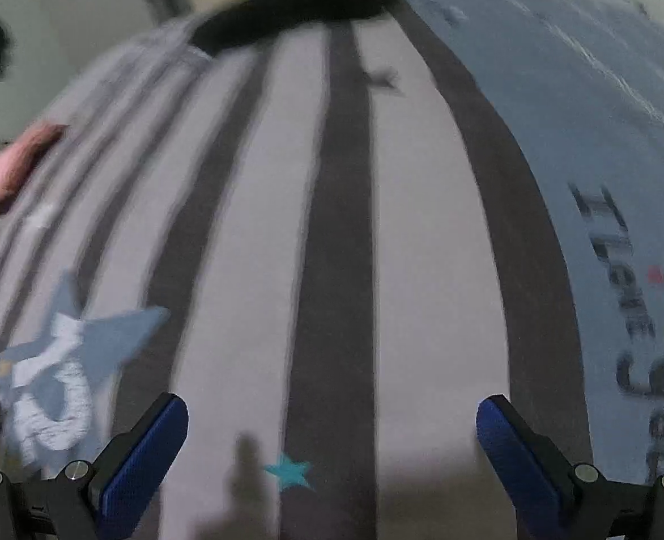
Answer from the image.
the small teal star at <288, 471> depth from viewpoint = 13 centimeters
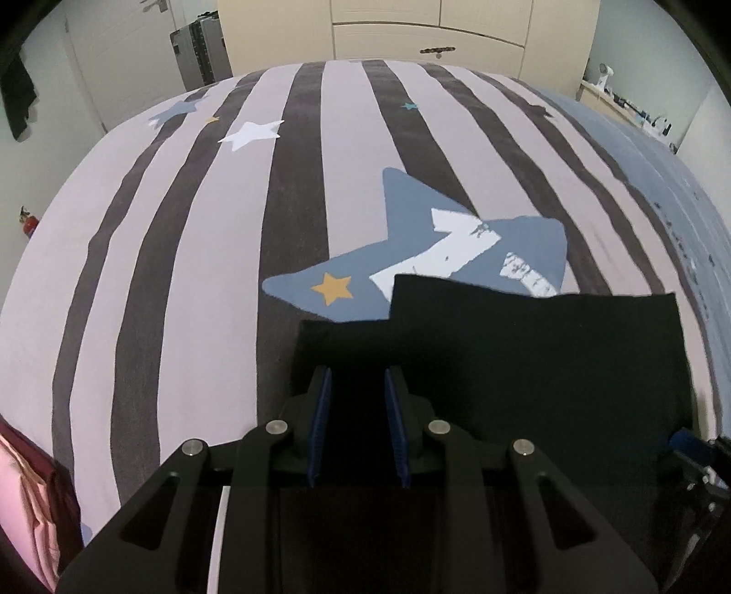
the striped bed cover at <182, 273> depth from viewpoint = 15 centimeters
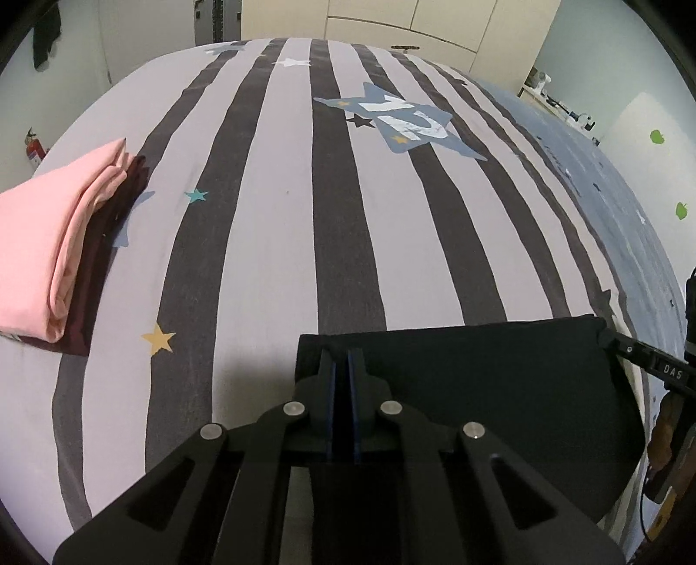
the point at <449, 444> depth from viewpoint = 6 centimeters
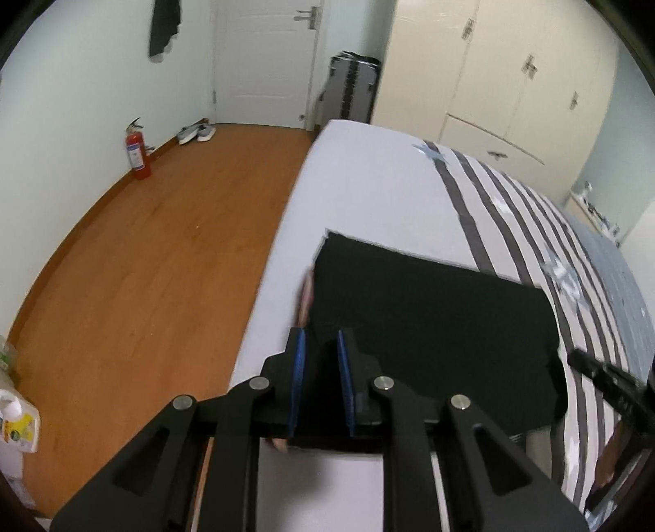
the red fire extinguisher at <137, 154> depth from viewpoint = 105 centimeters
